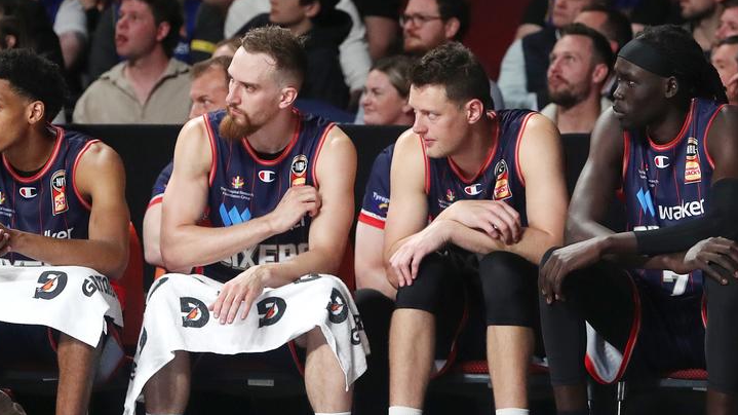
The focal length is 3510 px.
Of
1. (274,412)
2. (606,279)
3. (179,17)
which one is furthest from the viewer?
(179,17)

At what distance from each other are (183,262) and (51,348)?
54 cm

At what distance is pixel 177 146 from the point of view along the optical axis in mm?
12434

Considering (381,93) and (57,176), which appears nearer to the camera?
(57,176)

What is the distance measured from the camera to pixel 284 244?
12.3 metres

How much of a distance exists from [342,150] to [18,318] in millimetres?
1379

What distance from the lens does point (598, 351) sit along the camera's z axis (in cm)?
1143

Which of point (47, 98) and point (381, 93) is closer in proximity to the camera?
point (47, 98)

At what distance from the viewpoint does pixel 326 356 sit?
11.4m

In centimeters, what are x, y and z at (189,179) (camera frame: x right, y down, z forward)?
(-63, -10, 1229)

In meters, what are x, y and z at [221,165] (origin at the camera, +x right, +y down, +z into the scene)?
(-0.52, -0.15, 12.37)

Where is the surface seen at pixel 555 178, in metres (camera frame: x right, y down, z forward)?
(0.63, -0.10, 11.90)

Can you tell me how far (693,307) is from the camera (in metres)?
11.4

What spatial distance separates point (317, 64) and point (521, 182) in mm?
4635

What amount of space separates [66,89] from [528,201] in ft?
6.36

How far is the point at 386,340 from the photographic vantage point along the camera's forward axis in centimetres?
1213

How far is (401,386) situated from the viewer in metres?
11.3

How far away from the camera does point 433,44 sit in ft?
53.6

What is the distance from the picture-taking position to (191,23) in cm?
1857

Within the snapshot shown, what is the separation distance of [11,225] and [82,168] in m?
0.34

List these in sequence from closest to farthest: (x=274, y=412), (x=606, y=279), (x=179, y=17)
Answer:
1. (x=606, y=279)
2. (x=274, y=412)
3. (x=179, y=17)

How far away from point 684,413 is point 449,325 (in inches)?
60.8
